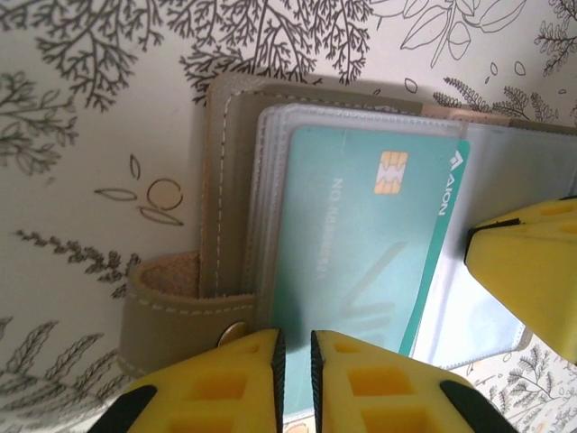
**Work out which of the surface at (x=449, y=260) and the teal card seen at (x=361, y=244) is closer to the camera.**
teal card seen at (x=361, y=244)

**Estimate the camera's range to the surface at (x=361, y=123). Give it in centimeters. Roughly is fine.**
8

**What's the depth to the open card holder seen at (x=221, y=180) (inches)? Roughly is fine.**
3

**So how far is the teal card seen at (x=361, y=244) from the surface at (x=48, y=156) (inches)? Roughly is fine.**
3

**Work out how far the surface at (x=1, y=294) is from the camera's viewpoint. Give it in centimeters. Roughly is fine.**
7

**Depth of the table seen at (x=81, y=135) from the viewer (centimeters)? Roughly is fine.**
7

